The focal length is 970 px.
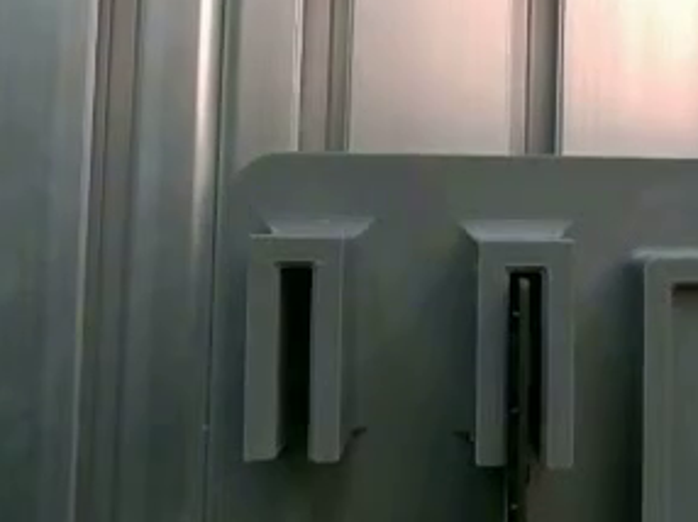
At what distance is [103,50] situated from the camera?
18.3 cm

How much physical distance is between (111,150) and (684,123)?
108 mm

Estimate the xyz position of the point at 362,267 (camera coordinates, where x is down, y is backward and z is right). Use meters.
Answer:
(0.001, -0.176, 0.003)

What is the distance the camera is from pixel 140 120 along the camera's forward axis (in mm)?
183

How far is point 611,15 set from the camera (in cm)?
17.6

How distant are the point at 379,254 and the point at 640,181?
49 millimetres

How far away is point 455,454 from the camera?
17.7cm

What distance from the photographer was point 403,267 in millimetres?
175

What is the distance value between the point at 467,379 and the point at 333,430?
0.102ft

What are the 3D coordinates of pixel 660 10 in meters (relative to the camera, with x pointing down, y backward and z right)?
(-0.047, -0.176, 0.059)

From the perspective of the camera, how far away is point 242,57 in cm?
18.1

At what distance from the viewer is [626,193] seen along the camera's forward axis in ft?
0.563

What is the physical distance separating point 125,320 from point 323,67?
0.060m

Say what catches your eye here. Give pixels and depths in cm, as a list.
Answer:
- slot block [523, 262]: 15.7 cm

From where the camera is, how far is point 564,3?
176 millimetres
